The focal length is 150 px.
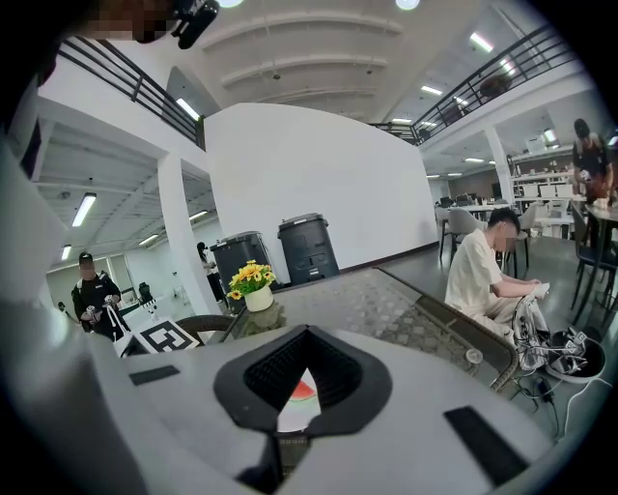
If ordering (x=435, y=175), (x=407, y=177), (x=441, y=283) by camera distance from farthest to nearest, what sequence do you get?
(x=435, y=175)
(x=407, y=177)
(x=441, y=283)

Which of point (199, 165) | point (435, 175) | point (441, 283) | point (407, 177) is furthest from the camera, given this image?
point (435, 175)

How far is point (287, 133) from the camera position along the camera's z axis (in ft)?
6.523

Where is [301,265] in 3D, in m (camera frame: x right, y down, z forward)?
(-0.077, 0.146, 1.606)

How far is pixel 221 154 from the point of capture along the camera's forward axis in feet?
6.511

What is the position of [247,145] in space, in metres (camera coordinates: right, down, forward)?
(-1.006, -1.762, 1.986)

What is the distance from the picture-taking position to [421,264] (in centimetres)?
187.4

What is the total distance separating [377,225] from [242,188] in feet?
7.510

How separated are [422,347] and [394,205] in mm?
2603

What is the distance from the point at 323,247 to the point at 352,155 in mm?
1736

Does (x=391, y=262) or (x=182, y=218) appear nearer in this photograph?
(x=182, y=218)

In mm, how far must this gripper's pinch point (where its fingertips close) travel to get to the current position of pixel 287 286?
2261

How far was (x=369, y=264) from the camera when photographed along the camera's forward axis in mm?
2395

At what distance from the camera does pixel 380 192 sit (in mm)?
2211

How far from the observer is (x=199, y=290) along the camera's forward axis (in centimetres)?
140.6

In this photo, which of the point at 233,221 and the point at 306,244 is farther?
the point at 233,221

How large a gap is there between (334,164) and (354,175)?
37.1 cm

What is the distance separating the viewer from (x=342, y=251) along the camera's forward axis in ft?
7.709

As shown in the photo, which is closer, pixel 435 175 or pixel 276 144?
pixel 276 144

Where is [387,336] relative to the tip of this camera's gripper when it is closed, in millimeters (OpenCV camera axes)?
(177, 129, 159)

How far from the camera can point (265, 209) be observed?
2.183 metres

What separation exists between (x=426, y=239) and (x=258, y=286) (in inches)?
120.79

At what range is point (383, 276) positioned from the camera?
54.4cm

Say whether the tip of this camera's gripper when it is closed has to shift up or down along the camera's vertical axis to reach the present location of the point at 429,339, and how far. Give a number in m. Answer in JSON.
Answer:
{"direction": "down", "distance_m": 0.120}

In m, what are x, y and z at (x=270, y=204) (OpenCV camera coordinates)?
(-0.591, -0.747, 2.175)

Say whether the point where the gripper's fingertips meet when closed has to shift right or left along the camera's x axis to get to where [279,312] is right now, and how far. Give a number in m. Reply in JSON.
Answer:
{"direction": "left", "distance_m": 0.095}

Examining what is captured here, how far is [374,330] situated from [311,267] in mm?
1302
